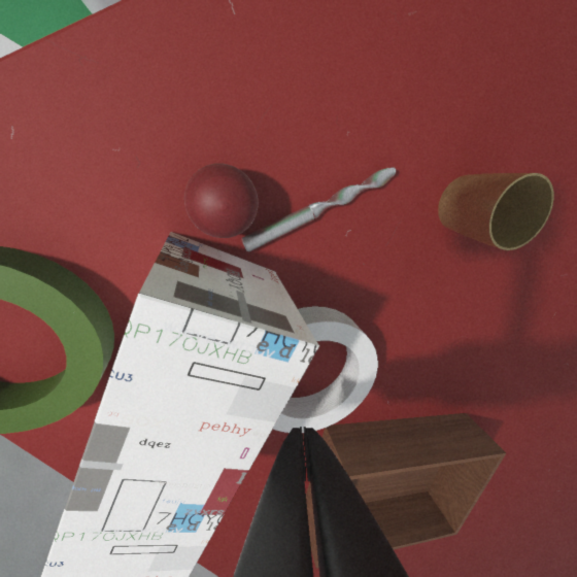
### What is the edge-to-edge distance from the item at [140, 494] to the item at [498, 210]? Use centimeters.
13.0 cm

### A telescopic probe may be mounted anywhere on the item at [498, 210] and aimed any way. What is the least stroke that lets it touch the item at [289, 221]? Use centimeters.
4.7 cm

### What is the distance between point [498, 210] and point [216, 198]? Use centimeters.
20.5 cm

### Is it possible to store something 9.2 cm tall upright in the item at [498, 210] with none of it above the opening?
Nope

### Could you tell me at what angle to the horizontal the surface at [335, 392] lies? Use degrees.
90 deg

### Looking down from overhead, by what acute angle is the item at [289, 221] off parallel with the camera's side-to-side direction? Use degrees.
23 deg

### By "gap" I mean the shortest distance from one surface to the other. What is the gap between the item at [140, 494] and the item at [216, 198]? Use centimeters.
1.2 cm

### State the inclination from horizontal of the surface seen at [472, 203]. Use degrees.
87 deg

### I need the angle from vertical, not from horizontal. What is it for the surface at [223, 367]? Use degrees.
90 deg

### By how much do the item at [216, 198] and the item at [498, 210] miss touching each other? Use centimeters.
13.8 cm

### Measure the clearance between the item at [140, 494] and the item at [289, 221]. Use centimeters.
0.7 cm

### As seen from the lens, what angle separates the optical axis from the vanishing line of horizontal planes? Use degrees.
62 deg

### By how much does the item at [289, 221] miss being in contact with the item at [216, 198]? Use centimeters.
1.0 cm

